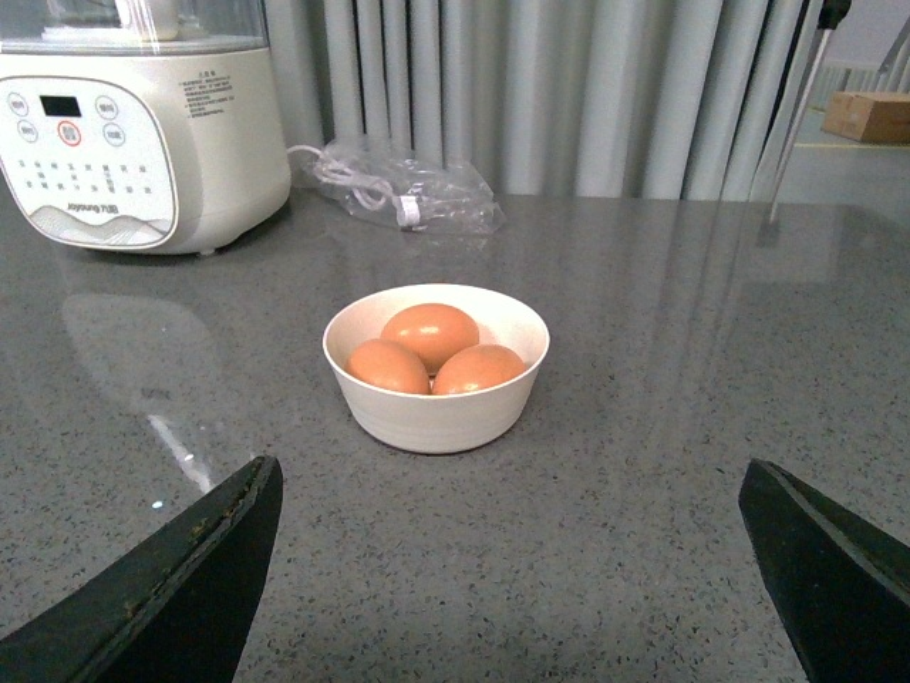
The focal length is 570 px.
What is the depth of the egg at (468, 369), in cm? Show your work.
Real span ≈ 4.4 cm
Opposite edges: (436, 378), (519, 357)
Apparent span = √((519 - 436)² + (378 - 357)²) = 86 px
Distance = focal length · real span / apparent span = 570 · 4.4 / 86 = 29.2 cm
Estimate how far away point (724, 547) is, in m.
0.238
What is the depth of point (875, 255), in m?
0.534
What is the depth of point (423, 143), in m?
0.679
